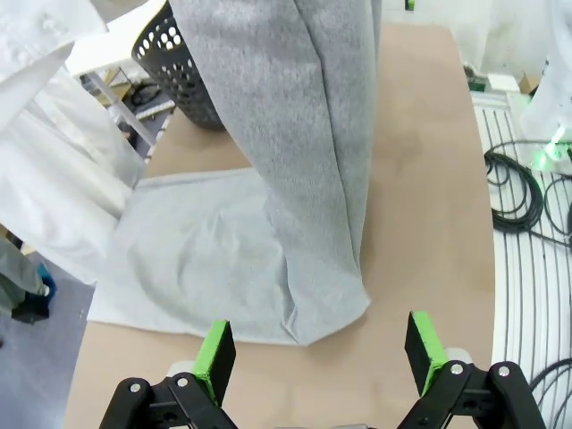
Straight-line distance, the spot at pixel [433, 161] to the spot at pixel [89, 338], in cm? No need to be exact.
It comes to 60 centimeters.
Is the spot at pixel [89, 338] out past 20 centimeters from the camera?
yes
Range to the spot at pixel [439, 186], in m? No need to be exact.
Estimated at 0.42 meters.
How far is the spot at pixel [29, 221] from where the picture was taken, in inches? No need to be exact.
Its depth is about 18 inches.
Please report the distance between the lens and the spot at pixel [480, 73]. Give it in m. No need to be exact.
1.27 meters or so.
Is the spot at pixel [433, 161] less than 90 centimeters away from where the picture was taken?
yes
